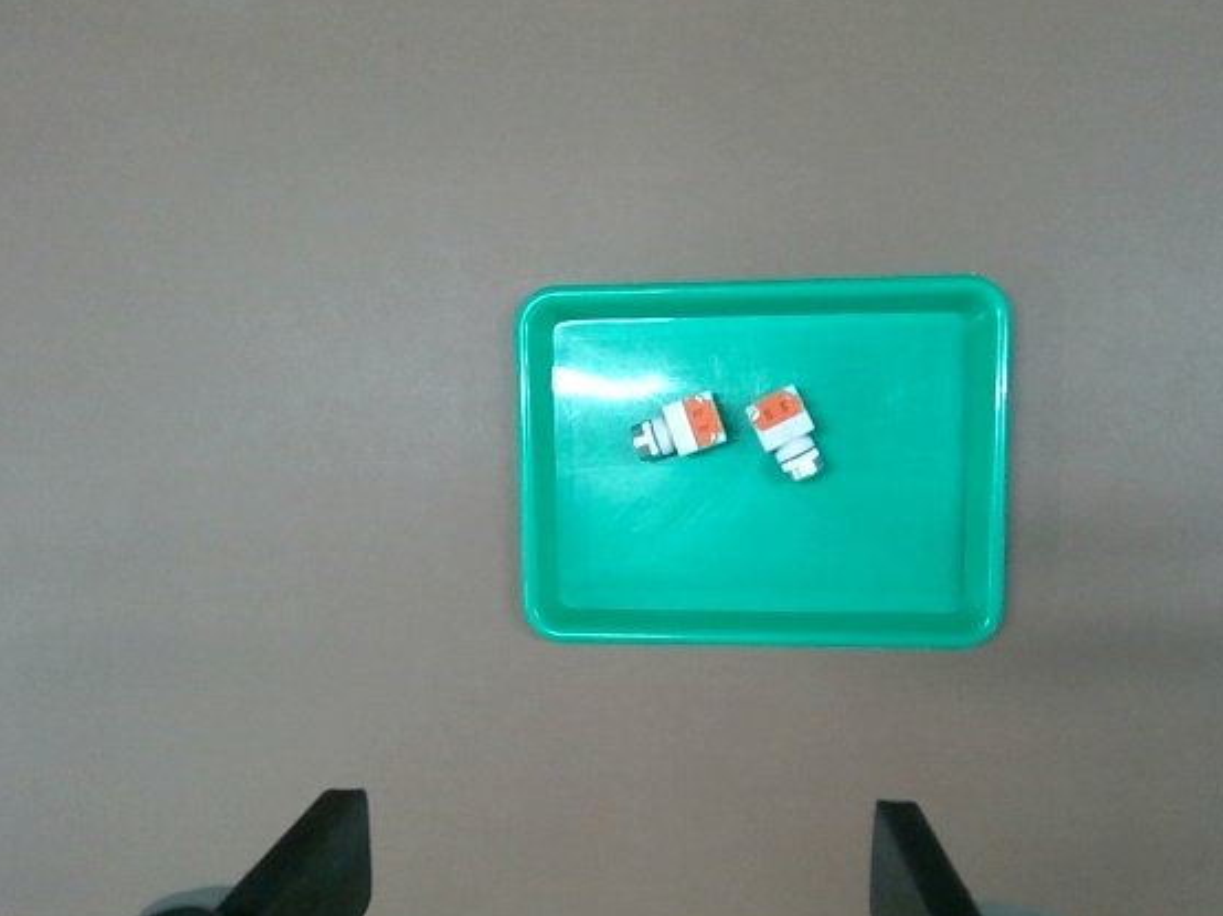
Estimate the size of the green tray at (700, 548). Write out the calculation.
Real size ≈ 33.6 cm
Edge pixels: (522, 461), (1005, 461)
Apparent size = 1005 - 522 = 483 px
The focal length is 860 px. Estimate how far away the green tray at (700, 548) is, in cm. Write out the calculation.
Depth = focal length * real size / apparent size = 860 * 33.6 / 483 = 59.8 cm
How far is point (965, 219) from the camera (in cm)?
58.6
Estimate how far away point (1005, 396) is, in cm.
57.3
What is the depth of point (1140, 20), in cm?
56.2
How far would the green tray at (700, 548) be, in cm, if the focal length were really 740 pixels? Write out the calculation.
Depth = focal length * real size / apparent size = 740 * 33.6 / 483 = 51.5 cm
